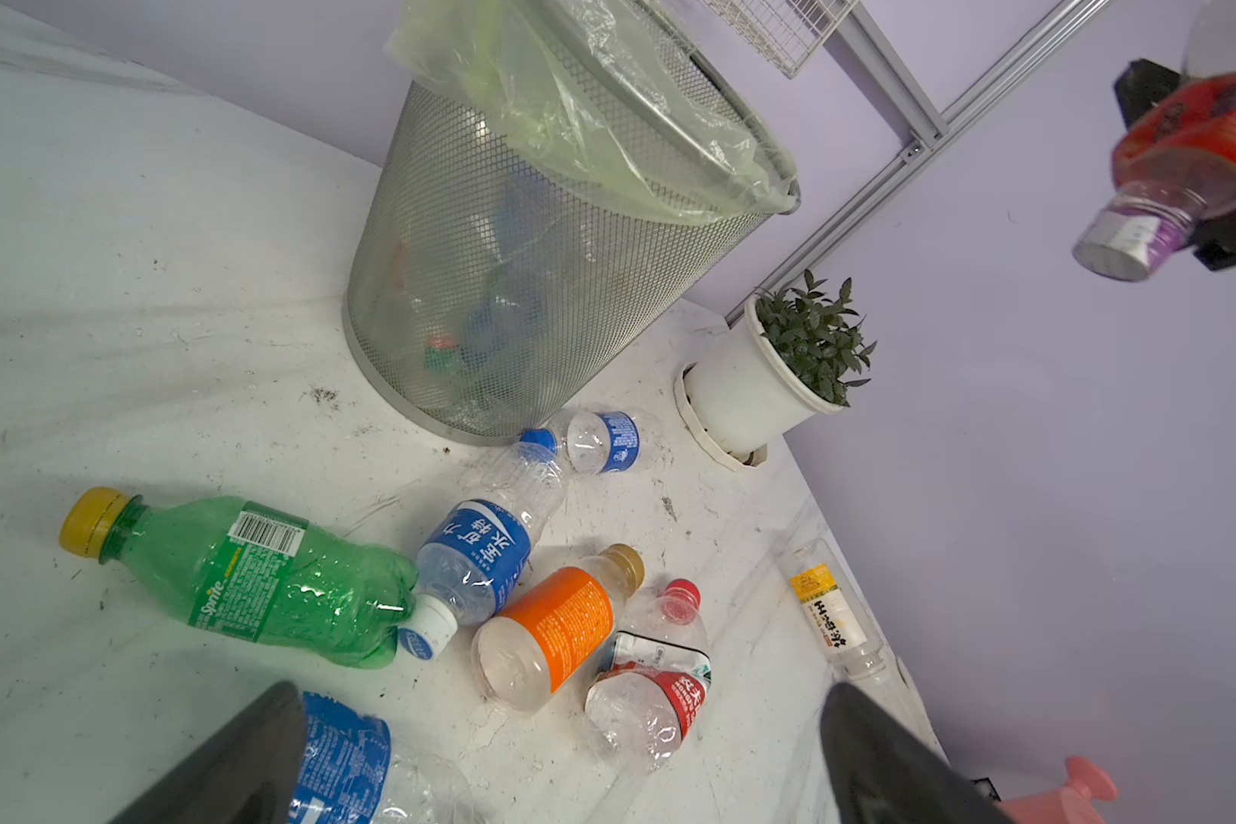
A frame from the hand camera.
Query: Interpolating halfway from the potted plant toward the green bottle at (254, 575), is the new point to the right or left of where you started?
Result: left
Query: To find the potted plant in the image after spotting the blue-labelled bottle at (477, 550), should I look right or left?
Result: right
Query: To give the blue-labelled bottle at (477, 550) more sideways clearance from the green bottle at (254, 575), which way should the blue-labelled bottle at (477, 550) be slid in the image, left or right?
Result: right
Query: If the robot must leave behind whichever item appears nearer the top of the photo, which of the blue-labelled bottle at (477, 550) or the potted plant does it take?
Result: the blue-labelled bottle
